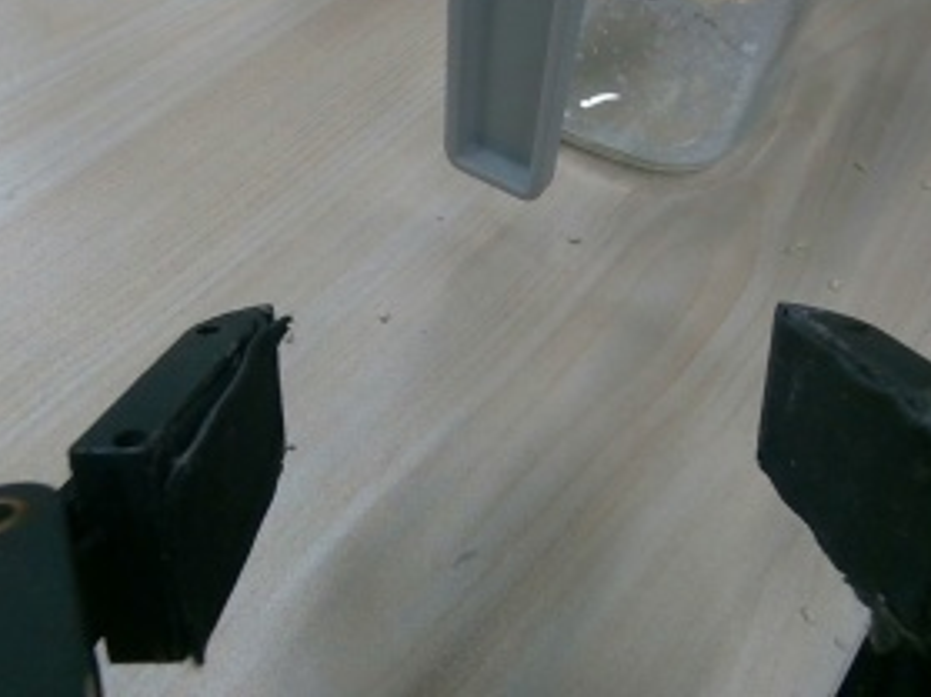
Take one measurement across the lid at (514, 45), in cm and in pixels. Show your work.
Physical size: about 2.2 cm
Endpoints: (448, 43), (575, 48)
Apparent size = sqrt((575 - 448)^2 + (48 - 43)^2) = 127 px
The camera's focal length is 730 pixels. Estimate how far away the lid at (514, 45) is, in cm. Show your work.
Distance from the camera = focal length * physical size / apparent size = 730 * 2.2 / 127 = 12.6 cm
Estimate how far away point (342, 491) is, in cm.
13.4
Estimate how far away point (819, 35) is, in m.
0.206
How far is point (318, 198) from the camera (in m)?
0.172
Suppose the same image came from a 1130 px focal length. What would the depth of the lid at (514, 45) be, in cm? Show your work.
Distance from the camera = focal length * physical size / apparent size = 1130 * 2.2 / 127 = 19.6 cm
